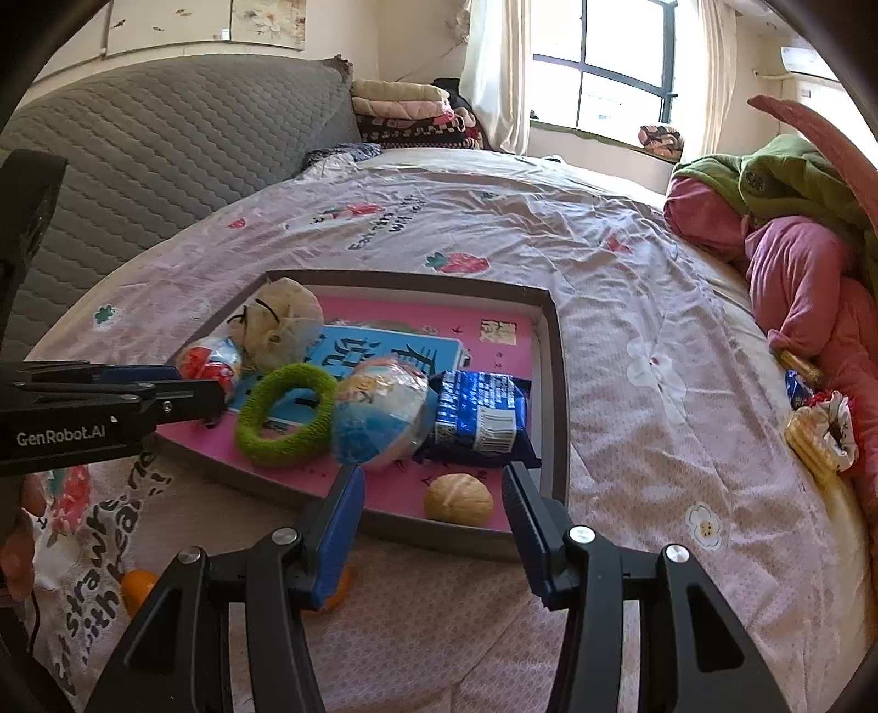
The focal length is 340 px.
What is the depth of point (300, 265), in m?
0.394
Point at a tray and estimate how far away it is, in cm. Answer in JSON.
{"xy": [384, 514], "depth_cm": 13.7}
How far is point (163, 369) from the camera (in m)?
0.153
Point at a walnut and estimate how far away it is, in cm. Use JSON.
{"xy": [458, 499], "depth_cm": 14.0}
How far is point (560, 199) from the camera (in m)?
0.626
